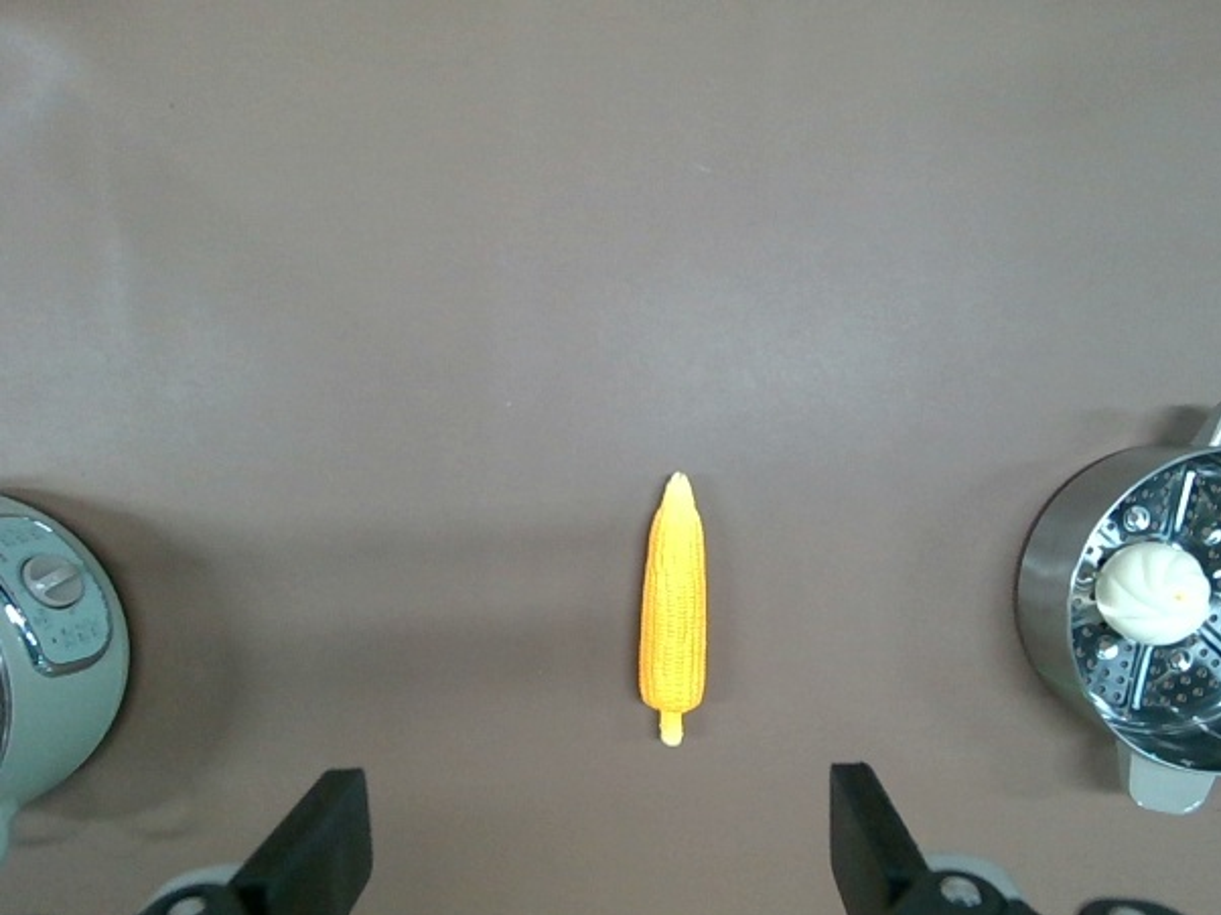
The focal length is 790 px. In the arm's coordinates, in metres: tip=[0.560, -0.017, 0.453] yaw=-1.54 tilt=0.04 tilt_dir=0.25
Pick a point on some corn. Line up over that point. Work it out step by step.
Corn: pixel (674, 613)
Spot straight below the gripper: (640, 523)
Offset right in the picture ≈ 0.025 m
Offset up in the picture ≈ -0.064 m
Picture right, in the arm's axes = (cos(yaw), sin(yaw)) = (cos(-1.54), sin(-1.54)) = (0.031, -1.000)
Picture up, in the arm's axes = (-sin(yaw), cos(yaw)) = (1.000, 0.031)
Move = offset right × picture right + offset up × picture up = 0.025 × (0.031, -1.000) + (-0.064) × (1.000, 0.031) = (-0.063, -0.027) m
Target = tip + move = (0.560, -0.017) + (-0.063, -0.027) = (0.497, -0.044) m
Distance to move = √((-0.063)² + (-0.027)²) = 0.069 m
Lined up before the move (within 0.02 m)? 0.069 ≥ 0.02, so no
